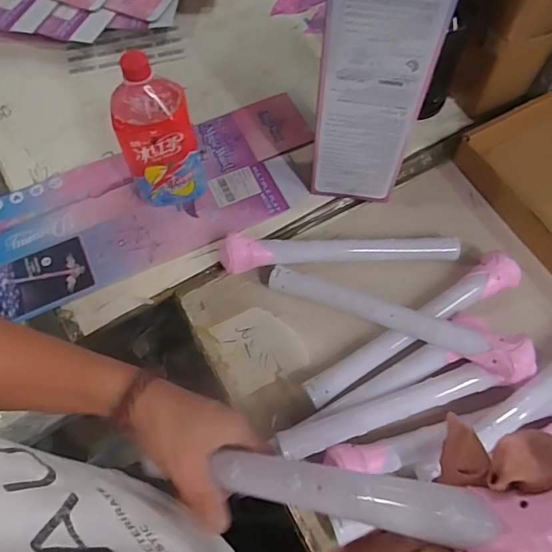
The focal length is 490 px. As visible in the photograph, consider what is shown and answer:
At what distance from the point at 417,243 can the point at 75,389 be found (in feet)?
1.495

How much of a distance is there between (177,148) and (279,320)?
24.7 cm

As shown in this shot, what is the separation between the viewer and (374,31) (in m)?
0.454

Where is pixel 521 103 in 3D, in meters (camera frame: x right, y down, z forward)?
(0.368, -0.258, 0.731)

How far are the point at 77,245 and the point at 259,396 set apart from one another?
1.064 ft

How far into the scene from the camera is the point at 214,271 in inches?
25.59

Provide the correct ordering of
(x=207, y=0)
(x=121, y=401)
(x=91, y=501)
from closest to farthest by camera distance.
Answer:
(x=91, y=501) → (x=121, y=401) → (x=207, y=0)

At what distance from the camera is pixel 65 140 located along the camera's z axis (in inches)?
30.01

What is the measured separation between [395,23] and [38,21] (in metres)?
0.658

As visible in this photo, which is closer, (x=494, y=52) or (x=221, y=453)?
(x=221, y=453)

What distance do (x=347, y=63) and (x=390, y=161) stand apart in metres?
0.160

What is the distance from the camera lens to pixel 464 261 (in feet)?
2.193

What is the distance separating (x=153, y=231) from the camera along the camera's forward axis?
675 mm

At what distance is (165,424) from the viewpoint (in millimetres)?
348

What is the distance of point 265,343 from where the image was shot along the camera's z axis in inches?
24.19

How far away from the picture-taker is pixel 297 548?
1122 mm

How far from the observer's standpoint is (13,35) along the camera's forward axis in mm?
836

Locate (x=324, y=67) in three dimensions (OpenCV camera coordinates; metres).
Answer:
(0.050, -0.215, 0.504)

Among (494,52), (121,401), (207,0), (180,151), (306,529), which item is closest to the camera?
(121,401)

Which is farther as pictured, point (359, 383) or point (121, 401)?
point (359, 383)

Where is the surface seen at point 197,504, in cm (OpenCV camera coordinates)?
(-5.4, 15.6, 33.4)

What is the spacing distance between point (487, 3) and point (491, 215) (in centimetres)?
27.8

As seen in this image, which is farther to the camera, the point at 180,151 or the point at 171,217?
the point at 171,217
